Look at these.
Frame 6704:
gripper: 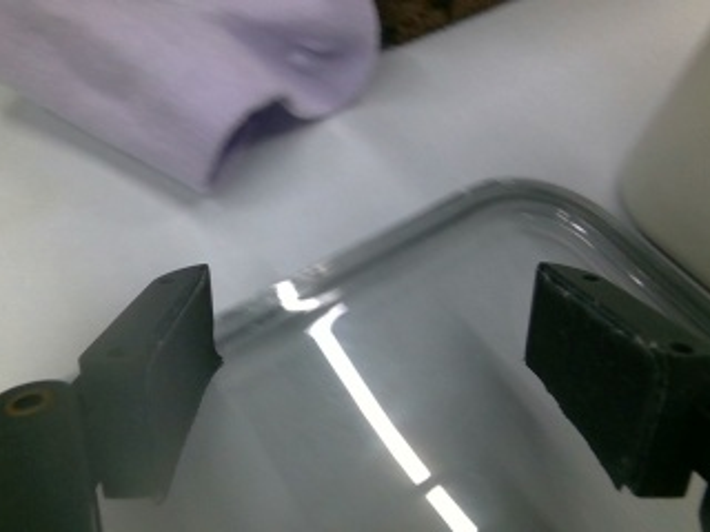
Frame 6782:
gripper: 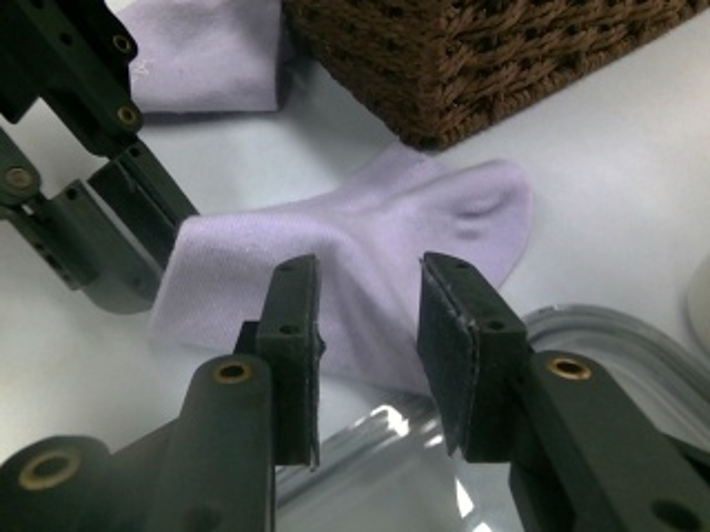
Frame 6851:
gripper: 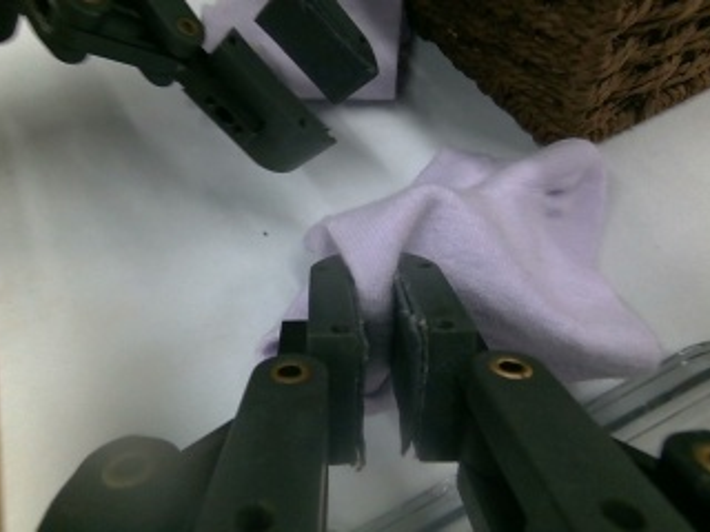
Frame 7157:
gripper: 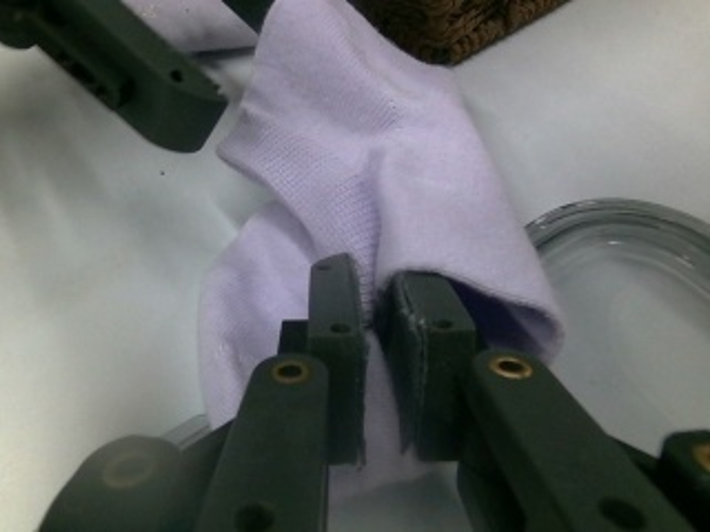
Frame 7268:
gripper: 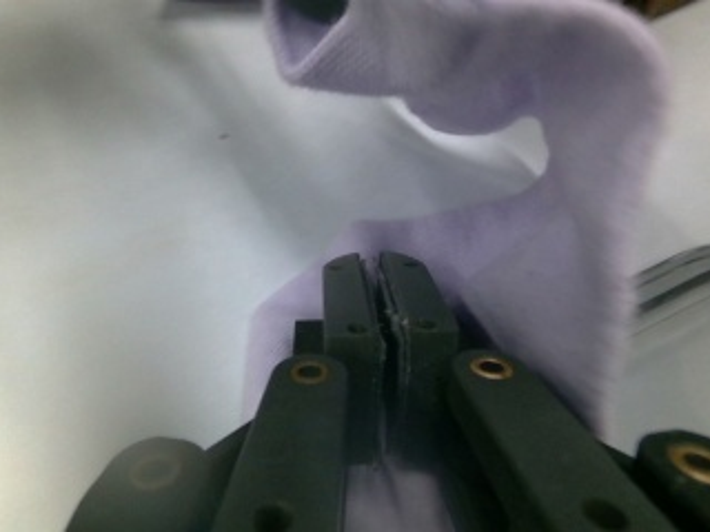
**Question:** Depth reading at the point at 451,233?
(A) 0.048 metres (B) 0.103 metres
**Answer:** (B)

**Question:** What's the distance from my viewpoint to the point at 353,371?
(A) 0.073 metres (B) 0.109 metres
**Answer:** (A)

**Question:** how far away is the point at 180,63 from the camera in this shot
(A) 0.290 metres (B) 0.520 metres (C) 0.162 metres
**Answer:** (C)

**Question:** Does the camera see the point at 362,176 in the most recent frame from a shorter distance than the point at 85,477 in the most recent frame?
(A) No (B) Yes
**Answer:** (A)

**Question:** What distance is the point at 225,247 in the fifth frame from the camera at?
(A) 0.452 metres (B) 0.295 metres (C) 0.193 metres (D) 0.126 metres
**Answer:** (D)

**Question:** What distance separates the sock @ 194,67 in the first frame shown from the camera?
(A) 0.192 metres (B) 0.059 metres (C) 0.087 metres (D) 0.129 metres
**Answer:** (D)

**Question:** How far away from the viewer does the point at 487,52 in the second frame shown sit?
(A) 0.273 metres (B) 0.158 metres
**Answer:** (B)

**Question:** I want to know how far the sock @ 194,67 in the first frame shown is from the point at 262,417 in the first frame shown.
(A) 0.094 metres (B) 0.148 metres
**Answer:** (A)

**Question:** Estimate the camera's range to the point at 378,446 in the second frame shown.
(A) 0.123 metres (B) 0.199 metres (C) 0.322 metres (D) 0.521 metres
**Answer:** (A)

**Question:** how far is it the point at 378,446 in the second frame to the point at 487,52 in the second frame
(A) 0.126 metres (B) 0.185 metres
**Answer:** (A)

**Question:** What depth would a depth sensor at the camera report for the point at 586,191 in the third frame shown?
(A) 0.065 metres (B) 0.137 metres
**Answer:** (B)

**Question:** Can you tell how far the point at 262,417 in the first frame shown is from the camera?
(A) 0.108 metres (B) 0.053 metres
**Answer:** (A)

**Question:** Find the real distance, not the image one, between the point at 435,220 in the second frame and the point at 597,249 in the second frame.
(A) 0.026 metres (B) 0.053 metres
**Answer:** (B)

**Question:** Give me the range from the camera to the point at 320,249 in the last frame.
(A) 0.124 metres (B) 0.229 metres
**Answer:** (A)

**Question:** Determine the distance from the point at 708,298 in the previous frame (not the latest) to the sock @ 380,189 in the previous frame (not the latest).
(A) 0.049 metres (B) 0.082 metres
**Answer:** (B)

